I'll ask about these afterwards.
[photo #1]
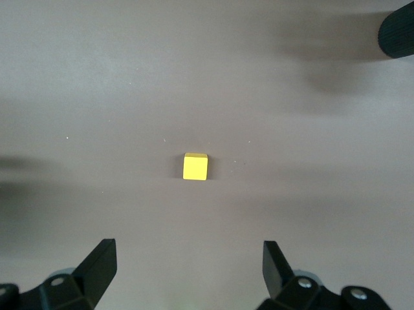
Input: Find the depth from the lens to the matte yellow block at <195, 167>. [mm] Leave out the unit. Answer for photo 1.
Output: 531
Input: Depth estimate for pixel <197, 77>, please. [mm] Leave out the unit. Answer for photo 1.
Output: 543
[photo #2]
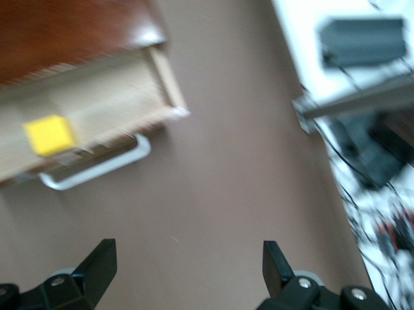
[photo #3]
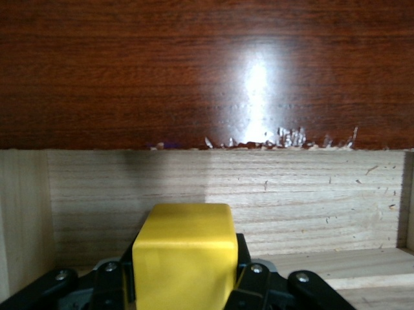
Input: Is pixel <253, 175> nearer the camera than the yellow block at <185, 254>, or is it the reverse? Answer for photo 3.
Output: yellow block at <185, 254>
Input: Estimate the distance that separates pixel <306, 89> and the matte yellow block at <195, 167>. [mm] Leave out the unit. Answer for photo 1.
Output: 297
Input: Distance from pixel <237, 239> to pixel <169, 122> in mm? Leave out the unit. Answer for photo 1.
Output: 329
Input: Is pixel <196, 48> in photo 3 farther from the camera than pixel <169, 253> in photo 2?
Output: no
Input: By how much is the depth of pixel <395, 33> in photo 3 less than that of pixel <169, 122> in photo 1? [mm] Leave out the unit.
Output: 442
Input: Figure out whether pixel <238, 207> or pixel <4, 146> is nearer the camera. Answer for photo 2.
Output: pixel <4, 146>
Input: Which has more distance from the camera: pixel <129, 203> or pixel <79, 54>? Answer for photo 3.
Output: pixel <129, 203>
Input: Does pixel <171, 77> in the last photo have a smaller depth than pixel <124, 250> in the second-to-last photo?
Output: yes
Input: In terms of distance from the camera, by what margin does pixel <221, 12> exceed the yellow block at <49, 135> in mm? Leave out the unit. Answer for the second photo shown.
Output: 247
